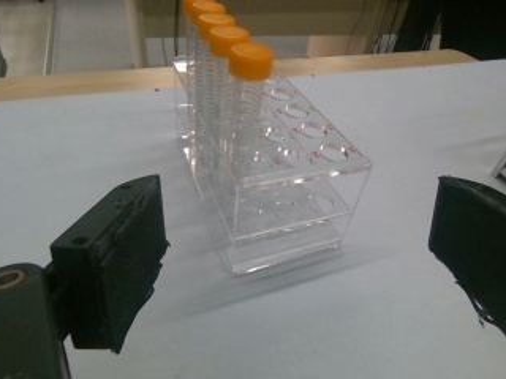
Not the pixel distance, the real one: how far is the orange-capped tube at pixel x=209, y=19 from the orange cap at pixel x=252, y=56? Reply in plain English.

Around 0.052m, point to point.

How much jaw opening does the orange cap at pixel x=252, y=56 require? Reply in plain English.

Around 0.019m across.

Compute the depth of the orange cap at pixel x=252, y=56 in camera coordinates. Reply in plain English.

It's 0.157m away.

